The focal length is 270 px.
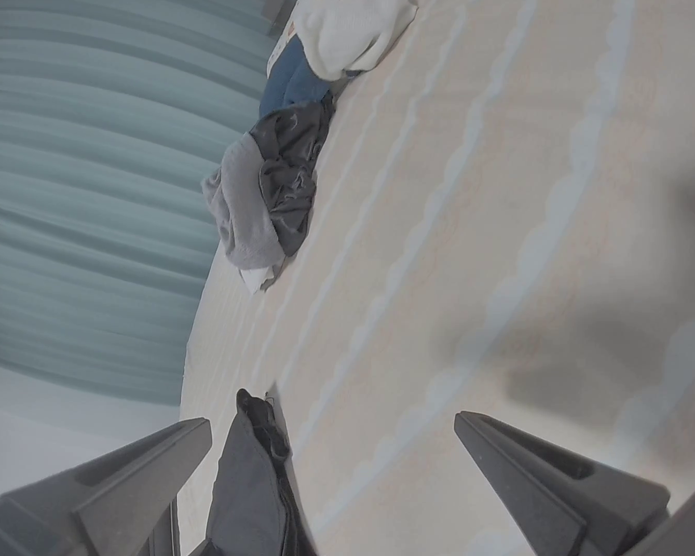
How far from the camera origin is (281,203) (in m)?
0.34

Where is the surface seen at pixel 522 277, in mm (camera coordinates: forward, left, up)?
(115, -82, 1)

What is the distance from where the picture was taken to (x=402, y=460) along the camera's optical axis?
0.14 metres

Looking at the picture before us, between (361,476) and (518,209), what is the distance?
0.616 feet

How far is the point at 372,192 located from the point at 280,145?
19.9cm

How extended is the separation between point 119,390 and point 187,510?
207.1 centimetres

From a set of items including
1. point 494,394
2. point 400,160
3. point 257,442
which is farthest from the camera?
point 257,442

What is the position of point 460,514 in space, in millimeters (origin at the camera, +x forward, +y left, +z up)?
(99, -57, -113)

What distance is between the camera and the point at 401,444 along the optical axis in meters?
0.14

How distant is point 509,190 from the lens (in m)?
0.13

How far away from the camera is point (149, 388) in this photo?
2.02m

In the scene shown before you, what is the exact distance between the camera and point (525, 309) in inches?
4.35

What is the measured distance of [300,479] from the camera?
0.21 meters

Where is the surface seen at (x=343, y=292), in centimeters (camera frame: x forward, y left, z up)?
(23.6, 0.3, -1.2)

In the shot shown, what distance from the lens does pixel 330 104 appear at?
379mm

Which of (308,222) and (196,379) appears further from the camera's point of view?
(196,379)

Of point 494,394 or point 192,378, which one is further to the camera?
point 192,378

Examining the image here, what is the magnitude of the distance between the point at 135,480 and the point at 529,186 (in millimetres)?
189

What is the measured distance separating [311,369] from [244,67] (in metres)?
1.56

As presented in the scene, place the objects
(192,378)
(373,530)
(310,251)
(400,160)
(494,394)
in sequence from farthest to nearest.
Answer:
(192,378) → (310,251) → (400,160) → (373,530) → (494,394)

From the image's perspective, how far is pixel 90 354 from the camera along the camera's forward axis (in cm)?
159.6

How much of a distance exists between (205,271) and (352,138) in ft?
5.49

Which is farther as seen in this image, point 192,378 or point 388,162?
point 192,378
